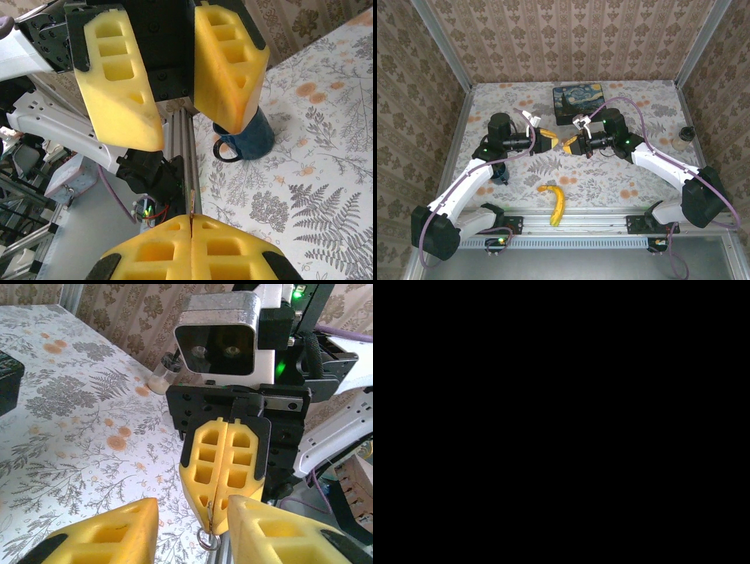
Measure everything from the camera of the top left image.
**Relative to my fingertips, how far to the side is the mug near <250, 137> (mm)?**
Best guess: 106 millimeters right.

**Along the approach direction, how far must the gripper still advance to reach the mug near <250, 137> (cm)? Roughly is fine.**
Something like 28 centimeters.

